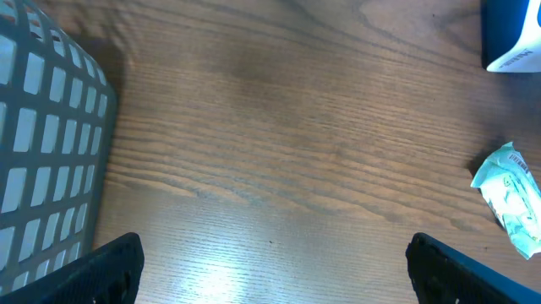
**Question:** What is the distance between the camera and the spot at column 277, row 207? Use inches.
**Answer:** 12.5 inches

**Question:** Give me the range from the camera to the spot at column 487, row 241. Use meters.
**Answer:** 0.327 meters

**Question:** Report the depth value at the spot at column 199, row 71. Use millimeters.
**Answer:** 321 millimeters

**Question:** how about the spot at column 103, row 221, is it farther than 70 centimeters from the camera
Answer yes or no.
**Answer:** No

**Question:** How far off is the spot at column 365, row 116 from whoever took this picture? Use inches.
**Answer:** 12.9 inches

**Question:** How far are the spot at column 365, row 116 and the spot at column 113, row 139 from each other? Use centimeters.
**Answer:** 29.4 centimeters

